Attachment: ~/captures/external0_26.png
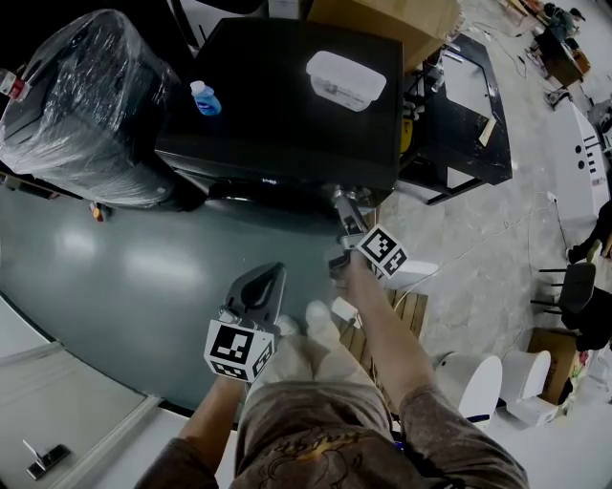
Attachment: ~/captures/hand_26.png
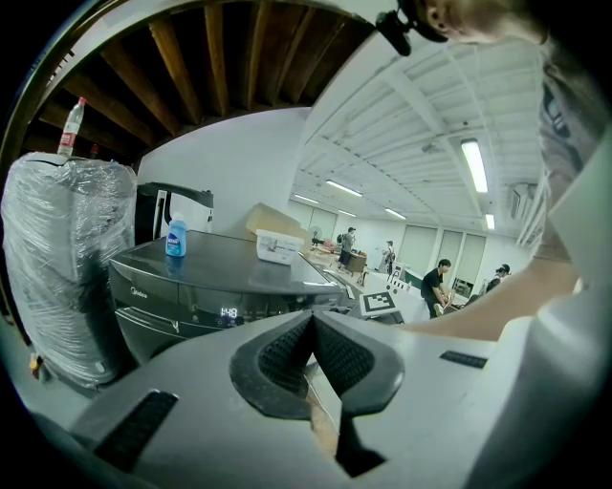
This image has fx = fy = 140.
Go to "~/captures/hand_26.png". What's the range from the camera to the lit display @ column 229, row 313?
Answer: Around 0.25m
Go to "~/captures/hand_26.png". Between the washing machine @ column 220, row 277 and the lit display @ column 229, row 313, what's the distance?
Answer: Around 0.08m
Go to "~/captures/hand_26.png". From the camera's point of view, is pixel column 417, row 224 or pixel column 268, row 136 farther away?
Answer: Pixel column 417, row 224
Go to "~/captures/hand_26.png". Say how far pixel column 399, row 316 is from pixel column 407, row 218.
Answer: Around 5.49m
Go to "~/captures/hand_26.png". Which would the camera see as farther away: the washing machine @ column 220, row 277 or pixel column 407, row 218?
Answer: Pixel column 407, row 218
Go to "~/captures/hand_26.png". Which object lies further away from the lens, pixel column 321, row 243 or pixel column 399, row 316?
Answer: Pixel column 321, row 243
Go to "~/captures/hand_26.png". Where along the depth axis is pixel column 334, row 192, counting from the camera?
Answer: Around 4.59m
